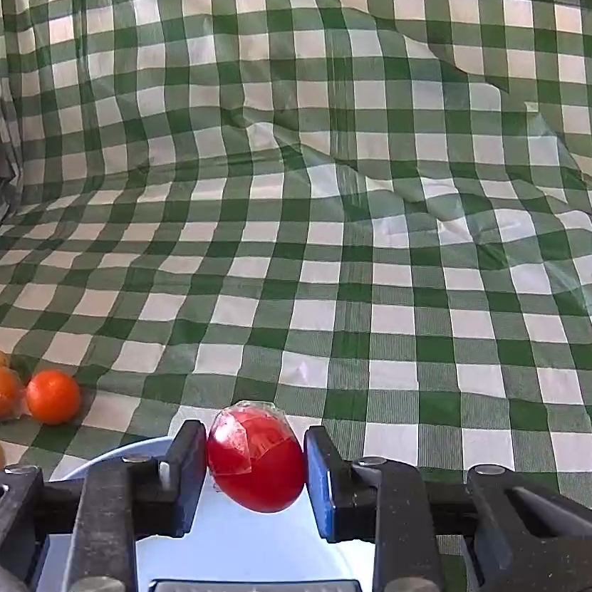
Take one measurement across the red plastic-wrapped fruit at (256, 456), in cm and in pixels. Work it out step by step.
Actual size ≈ 2.2 cm
Opposite edges: (214, 477), (296, 438)
Size in the image = sqrt((296 - 214)^2 + (477 - 438)^2) = 91 px
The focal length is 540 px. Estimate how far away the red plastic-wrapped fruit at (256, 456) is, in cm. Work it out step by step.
Depth = focal length * actual size / size in the image = 540 * 2.2 / 91 = 13.1 cm
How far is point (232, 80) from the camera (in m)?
0.540
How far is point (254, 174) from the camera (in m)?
0.536
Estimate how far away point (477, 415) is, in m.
0.316
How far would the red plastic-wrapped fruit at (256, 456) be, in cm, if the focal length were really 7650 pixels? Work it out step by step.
Depth = focal length * actual size / size in the image = 7650 * 2.2 / 91 = 184.9 cm
